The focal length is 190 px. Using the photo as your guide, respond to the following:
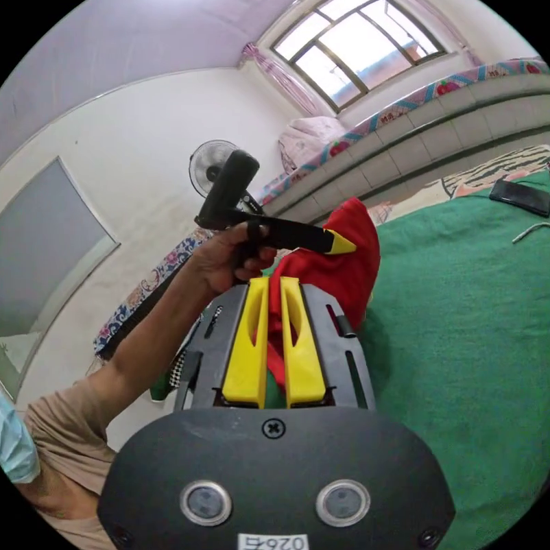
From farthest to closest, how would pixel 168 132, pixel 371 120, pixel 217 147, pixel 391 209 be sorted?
pixel 168 132
pixel 217 147
pixel 371 120
pixel 391 209

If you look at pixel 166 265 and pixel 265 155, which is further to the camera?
pixel 265 155

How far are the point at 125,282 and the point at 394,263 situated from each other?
173.2cm

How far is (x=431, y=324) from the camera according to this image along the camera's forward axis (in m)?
0.27

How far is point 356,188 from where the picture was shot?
130.7 centimetres

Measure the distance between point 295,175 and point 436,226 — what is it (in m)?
1.29

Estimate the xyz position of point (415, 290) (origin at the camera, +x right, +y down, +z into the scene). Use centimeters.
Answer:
(30.9, 3.2, 35.3)

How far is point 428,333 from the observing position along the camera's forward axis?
26.5 cm

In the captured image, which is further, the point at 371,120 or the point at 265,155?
the point at 265,155

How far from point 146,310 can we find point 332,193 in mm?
1709

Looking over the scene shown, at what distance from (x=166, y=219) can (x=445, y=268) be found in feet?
6.17

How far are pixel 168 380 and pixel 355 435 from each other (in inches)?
44.27

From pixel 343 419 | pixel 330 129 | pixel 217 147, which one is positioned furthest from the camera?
pixel 330 129

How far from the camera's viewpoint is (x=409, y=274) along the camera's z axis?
1.307 ft

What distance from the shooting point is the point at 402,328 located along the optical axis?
31.7 centimetres

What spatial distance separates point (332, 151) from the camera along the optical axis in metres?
1.18

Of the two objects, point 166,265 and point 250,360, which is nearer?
point 250,360

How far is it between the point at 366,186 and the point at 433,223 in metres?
0.99

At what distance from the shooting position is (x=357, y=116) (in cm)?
208.1

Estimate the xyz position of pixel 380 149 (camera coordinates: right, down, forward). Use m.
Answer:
(0.694, -0.839, 0.999)

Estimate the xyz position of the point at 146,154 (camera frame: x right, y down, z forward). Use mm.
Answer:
(-1325, -1237, 1499)

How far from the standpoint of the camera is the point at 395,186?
43.79 inches

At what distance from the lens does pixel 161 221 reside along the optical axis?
1.51m
